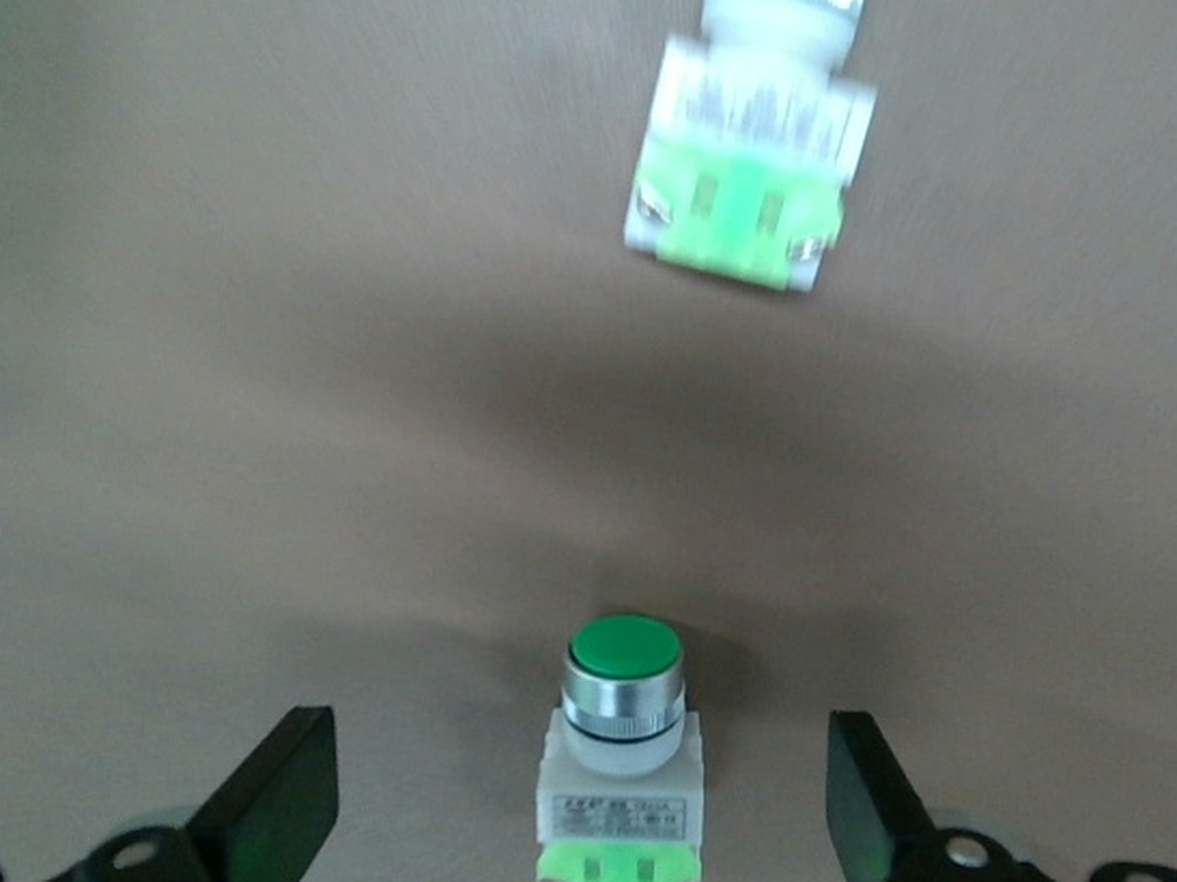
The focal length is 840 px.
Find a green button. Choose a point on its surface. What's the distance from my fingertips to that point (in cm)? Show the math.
Where the fingertips would meet: pixel (584, 729), depth ≈ 16.4 cm
Green button: pixel (618, 646), depth ≈ 19.1 cm
Ahead = object depth - fingertip depth = 19.1 - 16.4 = 2.7 cm
Right of the fingertips ≈ 0.6 cm
Down from the fingertips ≈ -0.9 cm
Distance = √(ahead² + right² + down²) = √(2.7² + 0.6² + (-0.9)²) = 2.9 cm
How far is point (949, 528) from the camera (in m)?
0.193
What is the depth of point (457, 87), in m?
0.168
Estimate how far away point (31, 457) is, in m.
0.193
